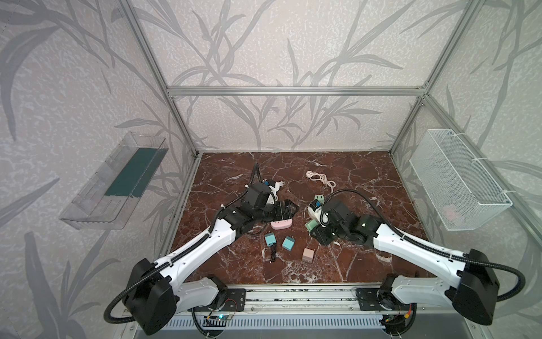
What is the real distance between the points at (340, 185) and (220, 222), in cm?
71.9
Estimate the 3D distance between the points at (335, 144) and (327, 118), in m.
0.200
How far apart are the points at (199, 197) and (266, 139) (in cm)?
48.4
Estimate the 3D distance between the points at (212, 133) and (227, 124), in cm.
12.1
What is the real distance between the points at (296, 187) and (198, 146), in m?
0.647
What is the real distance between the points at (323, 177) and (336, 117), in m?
0.329
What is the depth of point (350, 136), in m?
1.221
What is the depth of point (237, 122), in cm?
113.0
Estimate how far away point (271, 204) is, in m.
0.705
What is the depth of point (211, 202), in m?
1.024
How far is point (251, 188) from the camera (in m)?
0.598
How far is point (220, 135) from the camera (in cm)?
119.7
